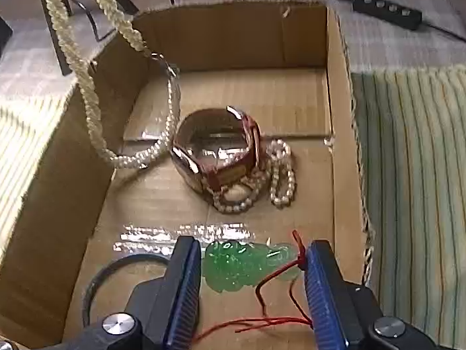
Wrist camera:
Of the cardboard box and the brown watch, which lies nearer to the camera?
The brown watch.

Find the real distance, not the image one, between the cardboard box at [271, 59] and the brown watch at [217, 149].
0.094 meters.

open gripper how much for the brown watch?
0.057 meters.

